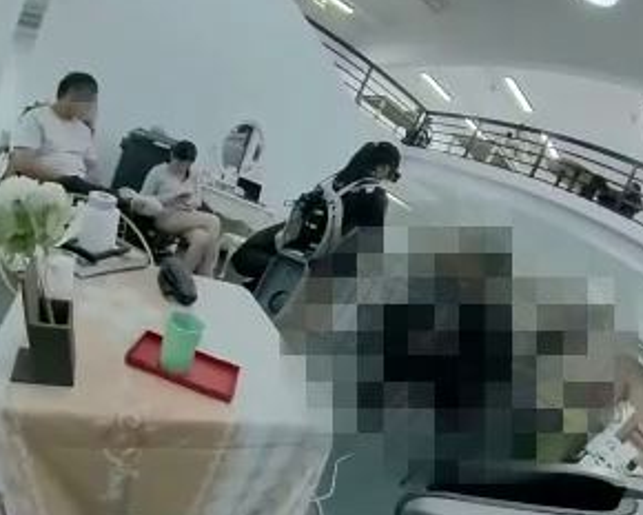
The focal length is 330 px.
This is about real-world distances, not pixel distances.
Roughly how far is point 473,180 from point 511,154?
36.55 inches

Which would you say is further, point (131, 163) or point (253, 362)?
point (131, 163)

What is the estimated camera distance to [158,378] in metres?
0.450

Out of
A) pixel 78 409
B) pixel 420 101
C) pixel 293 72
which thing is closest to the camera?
pixel 78 409

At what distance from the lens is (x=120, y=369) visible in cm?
42.4

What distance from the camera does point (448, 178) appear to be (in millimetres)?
5306

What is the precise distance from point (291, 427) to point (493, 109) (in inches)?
242.46

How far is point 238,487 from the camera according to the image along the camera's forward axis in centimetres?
48.5

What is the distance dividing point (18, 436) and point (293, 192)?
3.765m

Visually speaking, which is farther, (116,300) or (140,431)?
(116,300)

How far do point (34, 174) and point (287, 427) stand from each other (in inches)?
69.15

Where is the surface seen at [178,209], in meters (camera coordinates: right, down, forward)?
(-0.966, -0.373, 2.266)

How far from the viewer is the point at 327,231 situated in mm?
1923

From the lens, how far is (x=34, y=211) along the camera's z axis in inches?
13.96

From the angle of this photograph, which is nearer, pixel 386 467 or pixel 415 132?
pixel 386 467

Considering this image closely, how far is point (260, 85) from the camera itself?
10.907 ft

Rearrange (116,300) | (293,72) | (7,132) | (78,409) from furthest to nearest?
1. (293,72)
2. (7,132)
3. (116,300)
4. (78,409)

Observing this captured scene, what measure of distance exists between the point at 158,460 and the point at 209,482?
4.53 inches

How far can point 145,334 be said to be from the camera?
0.519 meters

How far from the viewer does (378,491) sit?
4.111 feet

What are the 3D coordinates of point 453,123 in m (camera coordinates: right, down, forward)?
(2.155, -2.234, 5.718)

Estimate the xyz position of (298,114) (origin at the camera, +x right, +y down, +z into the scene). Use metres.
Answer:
(-0.201, -1.525, 3.694)

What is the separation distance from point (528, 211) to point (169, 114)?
431.7 cm
